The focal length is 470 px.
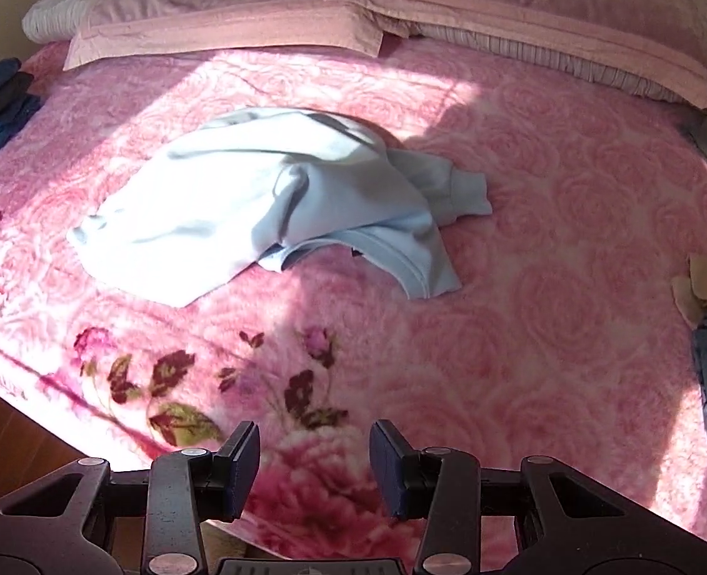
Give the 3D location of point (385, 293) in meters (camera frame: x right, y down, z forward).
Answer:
(0.035, 0.006, 0.516)

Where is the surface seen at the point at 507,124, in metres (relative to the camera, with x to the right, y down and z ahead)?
(0.255, -0.267, 0.704)

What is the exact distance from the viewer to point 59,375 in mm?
467

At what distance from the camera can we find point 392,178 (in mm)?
538

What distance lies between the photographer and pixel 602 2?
2.132 feet

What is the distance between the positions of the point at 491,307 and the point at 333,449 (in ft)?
0.77

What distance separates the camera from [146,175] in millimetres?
580

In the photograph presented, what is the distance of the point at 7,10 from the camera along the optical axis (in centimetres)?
142.8

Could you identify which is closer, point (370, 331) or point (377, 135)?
point (370, 331)

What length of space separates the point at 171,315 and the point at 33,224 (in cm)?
35.4

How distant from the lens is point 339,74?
0.80 metres

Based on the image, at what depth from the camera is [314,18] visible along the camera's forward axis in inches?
31.07

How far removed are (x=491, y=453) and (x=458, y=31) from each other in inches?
30.73

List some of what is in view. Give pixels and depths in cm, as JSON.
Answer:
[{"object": "pink flowered bedspread", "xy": [561, 286], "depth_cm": 52.1}, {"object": "crumpled light-blue shirt", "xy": [274, 205], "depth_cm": 47.4}]

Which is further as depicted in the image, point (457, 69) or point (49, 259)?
point (457, 69)

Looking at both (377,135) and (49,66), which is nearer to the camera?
(377,135)

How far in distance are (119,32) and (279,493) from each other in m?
1.02

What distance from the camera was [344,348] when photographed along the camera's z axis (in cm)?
47.9
